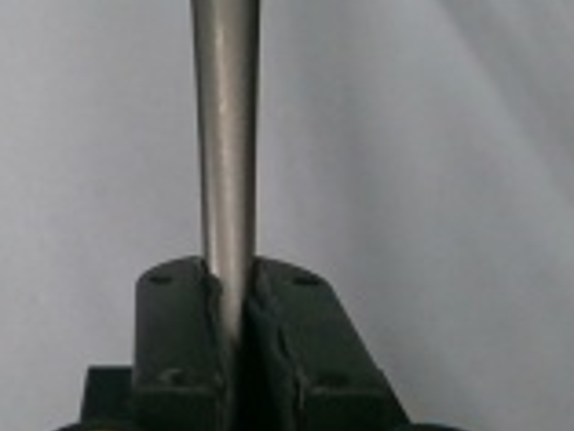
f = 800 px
how far away is point (x=341, y=370) from the camera in this shot
Report lengths in metres. Format: JSON
=> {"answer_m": 0.077}
how far away is point (x=510, y=56) from the camera in this shot
Report lengths in metres. Format: JSON
=> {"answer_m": 0.173}
how far away is point (x=389, y=9) from the camera in this shot
Report lengths in metres. Format: JSON
=> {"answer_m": 0.173}
how far away is point (x=12, y=345) from the camera in this shot
Report lengths in metres. Format: JSON
=> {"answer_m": 0.146}
how far away is point (x=499, y=220) from the camera in this shot
Report lengths in metres. Format: JSON
=> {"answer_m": 0.163}
how far away is point (x=23, y=16) from the camera in this shot
Report lengths in metres. Format: JSON
=> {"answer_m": 0.164}
I'd like the distance from the camera to point (x=71, y=129). Report lengths in metres. Format: JSON
=> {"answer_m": 0.159}
